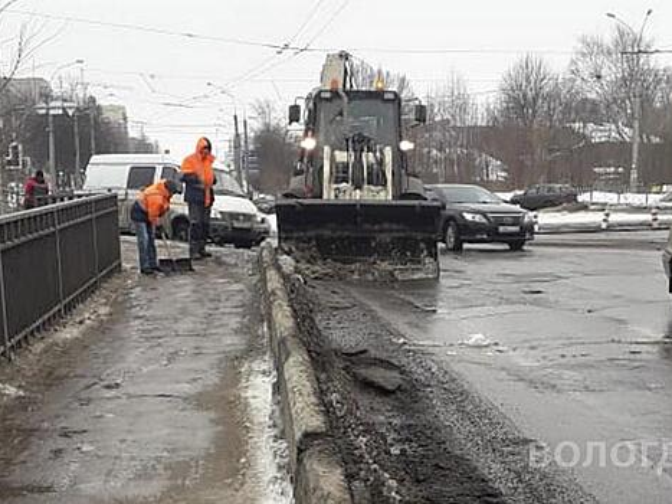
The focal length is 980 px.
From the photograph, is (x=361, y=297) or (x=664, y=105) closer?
(x=361, y=297)

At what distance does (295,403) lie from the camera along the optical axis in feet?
17.3

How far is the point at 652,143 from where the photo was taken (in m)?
75.6

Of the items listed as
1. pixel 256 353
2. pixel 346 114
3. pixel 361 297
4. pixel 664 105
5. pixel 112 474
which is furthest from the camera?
pixel 664 105

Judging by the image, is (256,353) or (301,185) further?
(301,185)

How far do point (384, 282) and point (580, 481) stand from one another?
932 cm

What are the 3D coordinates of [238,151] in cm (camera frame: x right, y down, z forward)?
(-689, -705, 6915)

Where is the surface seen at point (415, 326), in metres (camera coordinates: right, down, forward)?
(0.84, 0.79, 10.32)

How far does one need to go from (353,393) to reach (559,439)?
5.54ft

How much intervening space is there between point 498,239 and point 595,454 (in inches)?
648

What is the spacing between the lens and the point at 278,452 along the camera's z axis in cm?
541

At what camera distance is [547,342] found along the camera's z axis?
9300mm

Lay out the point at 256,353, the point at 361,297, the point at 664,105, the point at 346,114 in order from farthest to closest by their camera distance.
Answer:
1. the point at 664,105
2. the point at 346,114
3. the point at 361,297
4. the point at 256,353

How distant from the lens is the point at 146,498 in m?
4.77

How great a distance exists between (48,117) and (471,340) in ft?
126

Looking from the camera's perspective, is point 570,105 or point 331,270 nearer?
point 331,270

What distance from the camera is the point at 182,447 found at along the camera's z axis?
18.4 ft

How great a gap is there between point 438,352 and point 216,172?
48.5ft

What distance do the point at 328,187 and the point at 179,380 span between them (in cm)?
953

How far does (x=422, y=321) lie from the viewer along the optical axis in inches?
419

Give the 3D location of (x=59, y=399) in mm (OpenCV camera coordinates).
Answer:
(-1895, 1013, 6786)

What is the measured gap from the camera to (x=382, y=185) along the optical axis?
54.4 ft

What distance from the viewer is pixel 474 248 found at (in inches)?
916
